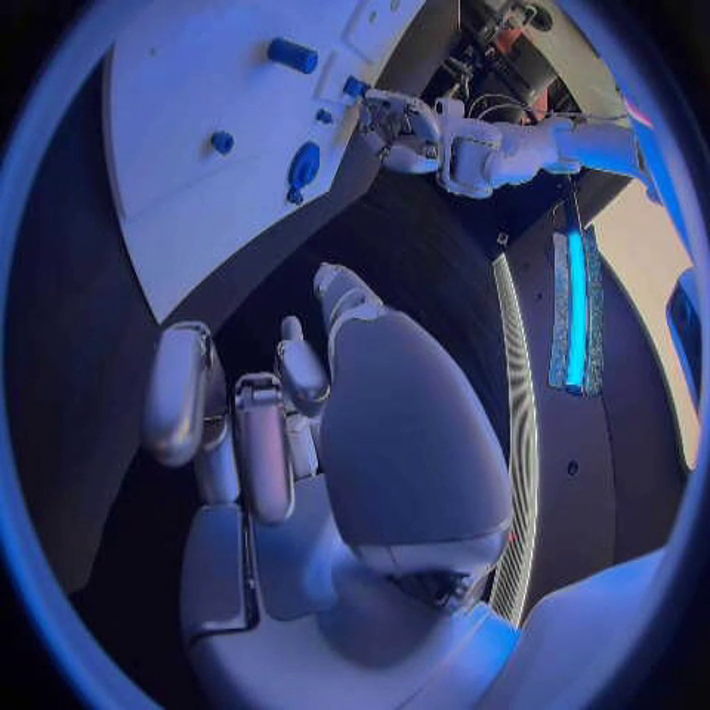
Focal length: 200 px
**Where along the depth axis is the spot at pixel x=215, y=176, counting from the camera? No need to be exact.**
13 cm

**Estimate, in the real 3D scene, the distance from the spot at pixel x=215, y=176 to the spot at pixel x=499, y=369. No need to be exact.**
188 cm

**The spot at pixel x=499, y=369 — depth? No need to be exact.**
139 cm

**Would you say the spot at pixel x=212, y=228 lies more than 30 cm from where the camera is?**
no

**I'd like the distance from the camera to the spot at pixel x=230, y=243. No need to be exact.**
21 cm

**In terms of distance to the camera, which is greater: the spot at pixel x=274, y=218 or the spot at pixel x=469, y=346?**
the spot at pixel x=469, y=346

